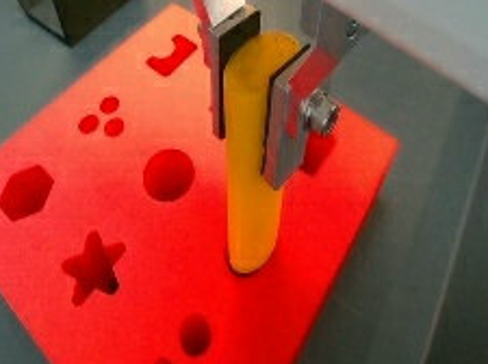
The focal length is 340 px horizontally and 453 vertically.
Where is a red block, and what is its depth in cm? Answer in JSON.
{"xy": [116, 269], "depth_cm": 20.1}
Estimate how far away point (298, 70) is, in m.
0.11
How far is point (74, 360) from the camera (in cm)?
17.8
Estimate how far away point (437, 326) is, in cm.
23.7
